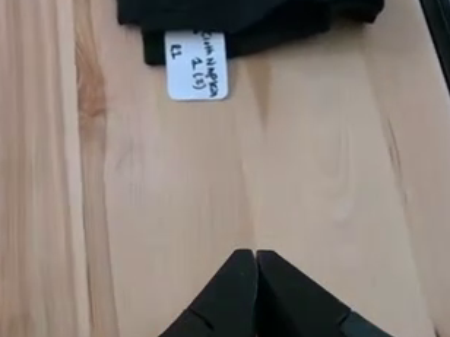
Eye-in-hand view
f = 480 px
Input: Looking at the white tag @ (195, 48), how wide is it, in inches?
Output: 1.4
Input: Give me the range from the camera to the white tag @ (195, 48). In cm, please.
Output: 27.9
